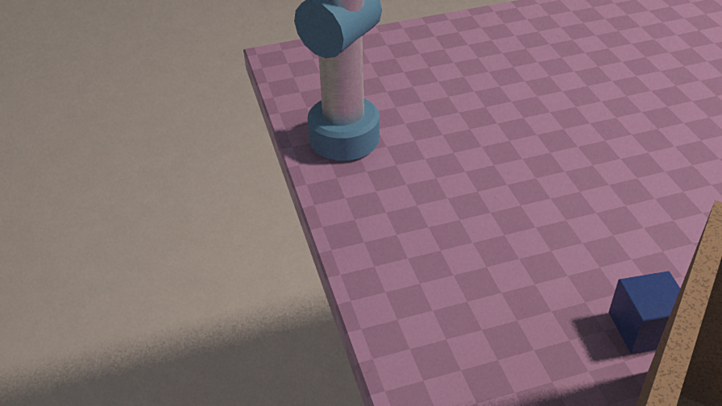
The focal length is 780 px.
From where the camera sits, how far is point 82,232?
195.3 centimetres

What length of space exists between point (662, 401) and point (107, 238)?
5.760 ft

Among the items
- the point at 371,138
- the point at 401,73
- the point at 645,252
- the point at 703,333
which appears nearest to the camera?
the point at 703,333

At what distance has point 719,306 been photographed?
481mm

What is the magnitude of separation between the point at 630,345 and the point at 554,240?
0.394 feet

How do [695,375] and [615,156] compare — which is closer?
[695,375]

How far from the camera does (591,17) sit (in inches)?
36.64

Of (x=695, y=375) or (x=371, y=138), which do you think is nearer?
(x=695, y=375)

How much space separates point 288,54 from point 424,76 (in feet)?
0.53

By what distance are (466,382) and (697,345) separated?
0.518 feet

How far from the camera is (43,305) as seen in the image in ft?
5.85

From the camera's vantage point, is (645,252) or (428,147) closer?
(645,252)

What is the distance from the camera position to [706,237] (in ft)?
1.41

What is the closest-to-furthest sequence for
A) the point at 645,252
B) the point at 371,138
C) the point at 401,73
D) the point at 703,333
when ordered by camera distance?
1. the point at 703,333
2. the point at 645,252
3. the point at 371,138
4. the point at 401,73

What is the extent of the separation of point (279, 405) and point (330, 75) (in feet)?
3.39

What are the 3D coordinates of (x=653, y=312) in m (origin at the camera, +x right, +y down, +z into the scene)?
(0.208, 0.078, 0.554)

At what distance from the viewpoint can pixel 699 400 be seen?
0.54 m

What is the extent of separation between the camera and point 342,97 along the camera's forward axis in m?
0.71

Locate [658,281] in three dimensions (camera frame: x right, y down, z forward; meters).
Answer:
(0.220, 0.058, 0.575)

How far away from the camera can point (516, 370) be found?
0.57 m

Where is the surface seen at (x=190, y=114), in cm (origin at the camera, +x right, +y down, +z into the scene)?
(-50.3, -26.1, 230.2)

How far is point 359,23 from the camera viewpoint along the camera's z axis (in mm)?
659
